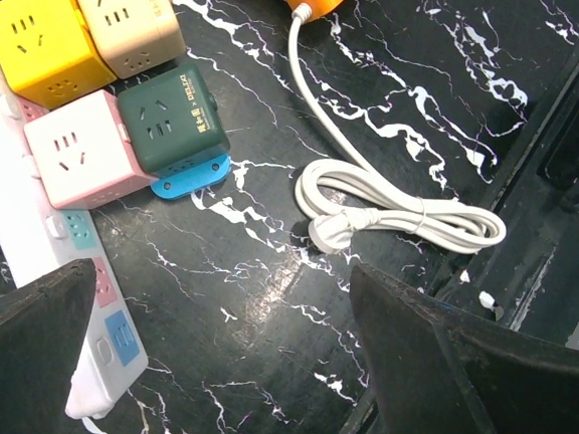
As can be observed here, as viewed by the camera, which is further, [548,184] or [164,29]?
[548,184]

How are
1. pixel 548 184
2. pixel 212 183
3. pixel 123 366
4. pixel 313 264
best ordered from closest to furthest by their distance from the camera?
pixel 123 366 < pixel 212 183 < pixel 313 264 < pixel 548 184

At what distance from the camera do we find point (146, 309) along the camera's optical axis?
0.329 m

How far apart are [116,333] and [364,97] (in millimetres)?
287

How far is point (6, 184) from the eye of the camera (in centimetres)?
24.0

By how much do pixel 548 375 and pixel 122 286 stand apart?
0.312 metres

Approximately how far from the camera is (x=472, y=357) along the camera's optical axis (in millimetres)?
79

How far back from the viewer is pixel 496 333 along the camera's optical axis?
3.65 inches

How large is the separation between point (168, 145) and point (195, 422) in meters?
0.215

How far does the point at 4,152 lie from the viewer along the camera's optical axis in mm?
242

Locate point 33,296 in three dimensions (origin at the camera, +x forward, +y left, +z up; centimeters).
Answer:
(10.0, 6.3, -2.0)

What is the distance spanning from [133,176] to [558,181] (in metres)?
0.392

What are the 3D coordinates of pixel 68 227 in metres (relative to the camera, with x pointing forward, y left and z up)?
(0.271, 0.147, -0.007)

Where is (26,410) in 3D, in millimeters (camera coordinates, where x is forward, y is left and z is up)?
(92, 61, -45)

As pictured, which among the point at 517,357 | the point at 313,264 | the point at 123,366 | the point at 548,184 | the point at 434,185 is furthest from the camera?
the point at 548,184

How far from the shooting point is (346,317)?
375 mm

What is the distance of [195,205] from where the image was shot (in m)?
0.348

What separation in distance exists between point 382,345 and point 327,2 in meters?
0.305

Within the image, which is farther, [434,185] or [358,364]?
[434,185]

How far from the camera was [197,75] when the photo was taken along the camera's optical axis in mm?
272

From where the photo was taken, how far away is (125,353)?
0.925ft

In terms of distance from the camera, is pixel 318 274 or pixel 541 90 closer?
pixel 318 274

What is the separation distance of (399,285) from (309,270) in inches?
9.77
